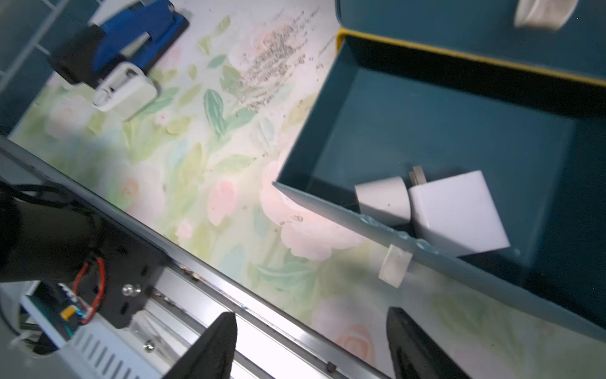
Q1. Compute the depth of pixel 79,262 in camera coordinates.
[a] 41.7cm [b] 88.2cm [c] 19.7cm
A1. c

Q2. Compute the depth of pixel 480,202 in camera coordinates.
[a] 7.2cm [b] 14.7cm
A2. b

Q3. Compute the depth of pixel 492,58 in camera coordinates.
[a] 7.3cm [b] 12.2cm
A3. b

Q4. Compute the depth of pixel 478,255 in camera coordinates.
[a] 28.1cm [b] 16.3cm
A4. b

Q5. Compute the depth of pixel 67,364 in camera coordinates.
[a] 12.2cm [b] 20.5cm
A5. b

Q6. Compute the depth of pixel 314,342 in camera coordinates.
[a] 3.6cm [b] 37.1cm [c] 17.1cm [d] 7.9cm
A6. c

